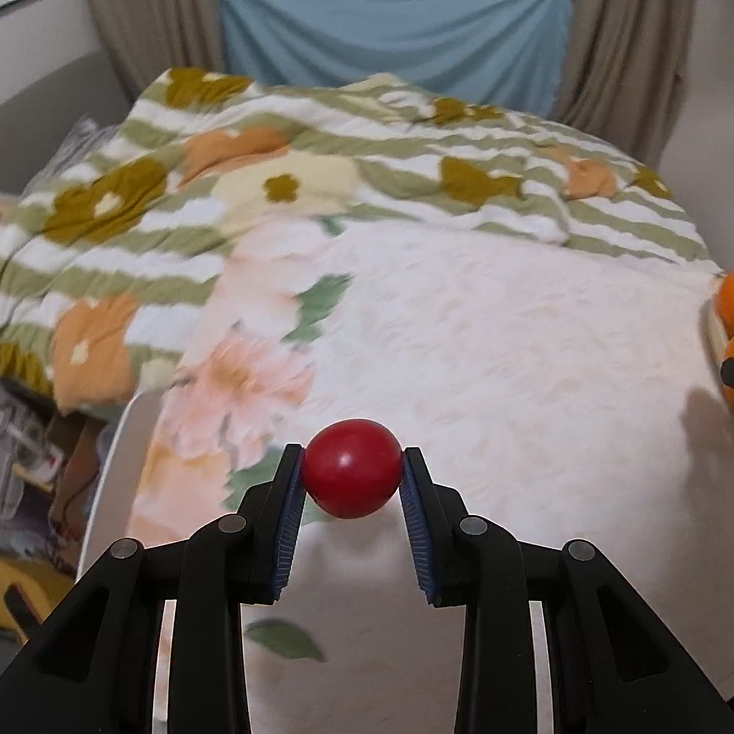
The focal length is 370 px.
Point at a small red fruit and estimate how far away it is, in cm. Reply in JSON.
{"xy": [351, 470], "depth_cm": 10.3}
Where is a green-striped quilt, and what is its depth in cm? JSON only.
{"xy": [81, 298], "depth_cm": 53.4}
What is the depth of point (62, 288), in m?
0.539
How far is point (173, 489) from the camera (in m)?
0.189
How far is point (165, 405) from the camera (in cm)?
21.1
